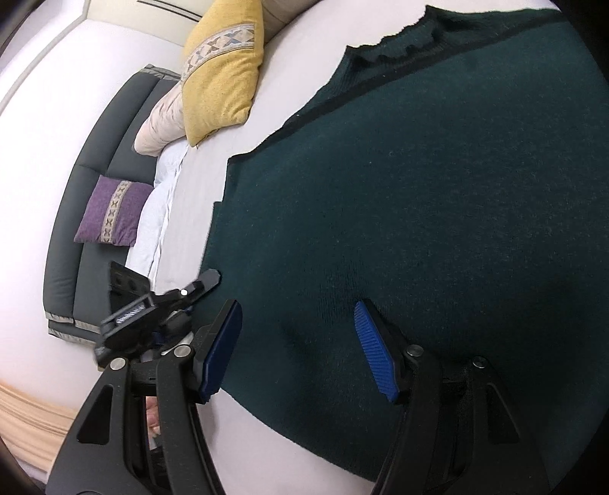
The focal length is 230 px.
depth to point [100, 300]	100.4 cm
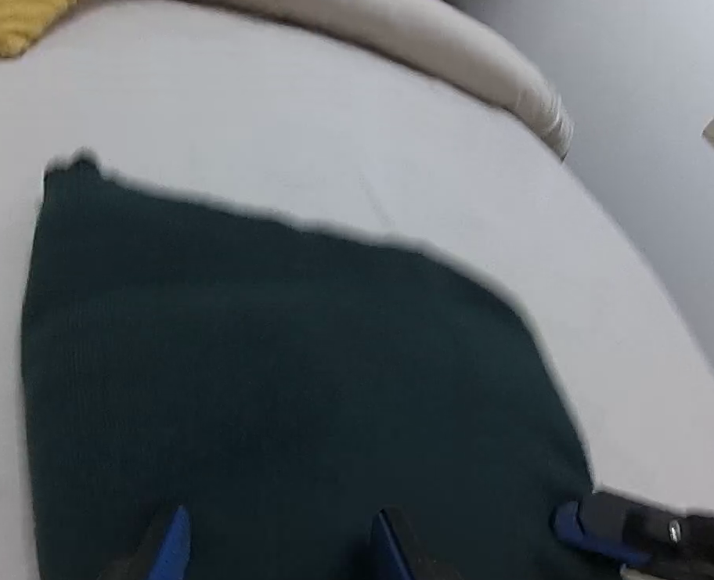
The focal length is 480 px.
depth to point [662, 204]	130.5 cm
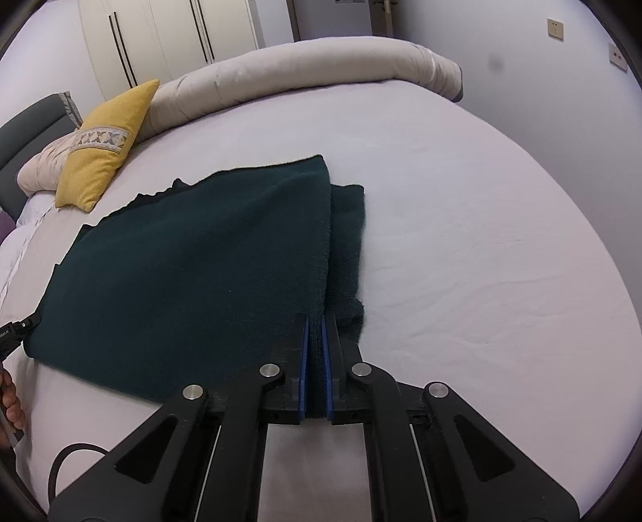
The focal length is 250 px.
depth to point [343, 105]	44.6 cm
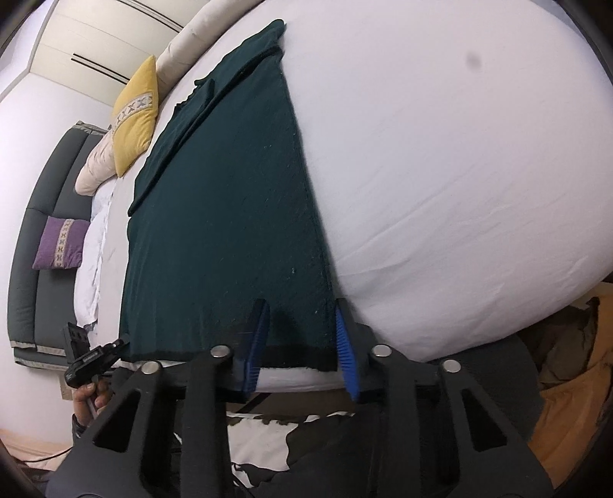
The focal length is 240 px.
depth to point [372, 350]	7.7 cm
